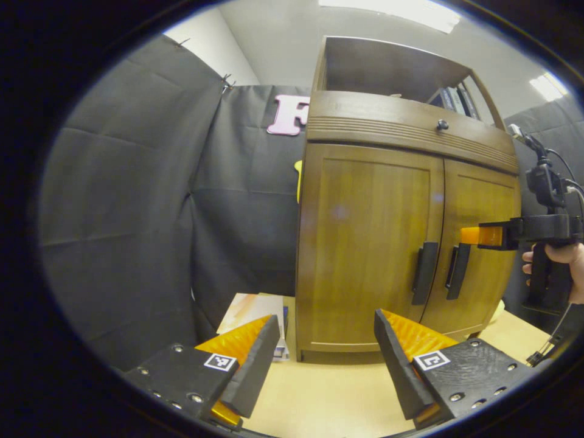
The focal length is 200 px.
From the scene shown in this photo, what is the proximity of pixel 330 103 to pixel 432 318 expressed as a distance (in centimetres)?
59.2

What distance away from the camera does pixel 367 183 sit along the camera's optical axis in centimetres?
32.5

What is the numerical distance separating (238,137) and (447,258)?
127.5 cm

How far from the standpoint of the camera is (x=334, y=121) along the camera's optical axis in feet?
1.114

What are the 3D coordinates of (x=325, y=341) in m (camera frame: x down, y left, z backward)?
(0.321, -0.063, -0.362)

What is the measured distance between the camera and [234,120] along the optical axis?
1.137m

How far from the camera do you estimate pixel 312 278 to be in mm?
354

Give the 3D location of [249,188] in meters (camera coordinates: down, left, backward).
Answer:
(-0.201, 0.250, -1.105)

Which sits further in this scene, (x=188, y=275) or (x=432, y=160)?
(x=188, y=275)

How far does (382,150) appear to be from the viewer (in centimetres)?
31.5

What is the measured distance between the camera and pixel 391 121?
31.3cm

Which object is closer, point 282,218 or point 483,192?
point 483,192

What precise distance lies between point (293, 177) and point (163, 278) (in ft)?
3.122

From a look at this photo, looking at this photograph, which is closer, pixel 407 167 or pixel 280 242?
pixel 407 167

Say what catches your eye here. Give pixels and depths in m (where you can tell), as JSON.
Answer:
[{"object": "wooden shoe cabinet", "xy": [404, 201], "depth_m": 0.311}, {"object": "table", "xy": [325, 396]}]

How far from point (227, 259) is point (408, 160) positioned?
1116 millimetres

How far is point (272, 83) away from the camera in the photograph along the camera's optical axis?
170.4cm

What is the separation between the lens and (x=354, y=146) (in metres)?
0.327
